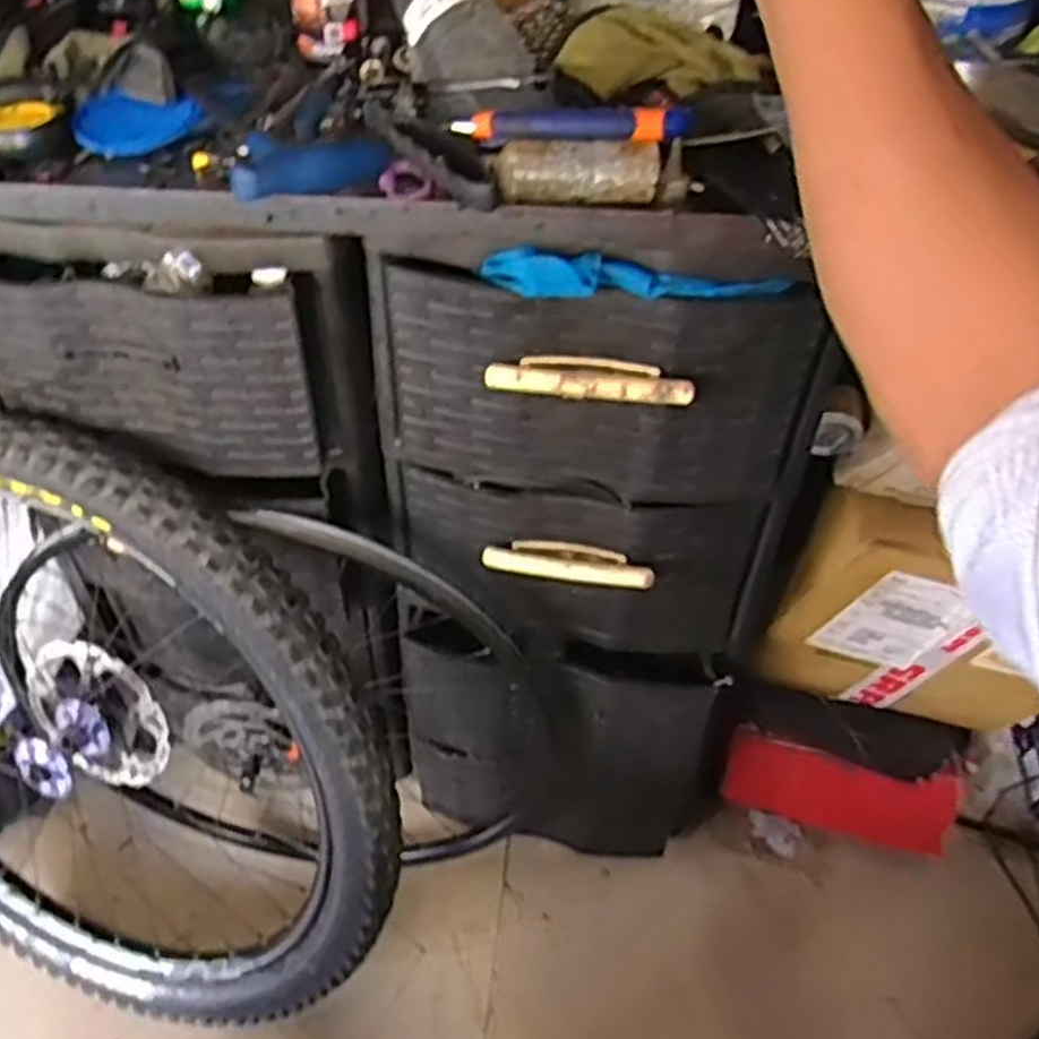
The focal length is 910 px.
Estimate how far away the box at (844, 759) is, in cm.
102.0
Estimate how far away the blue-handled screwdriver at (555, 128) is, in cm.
58.9
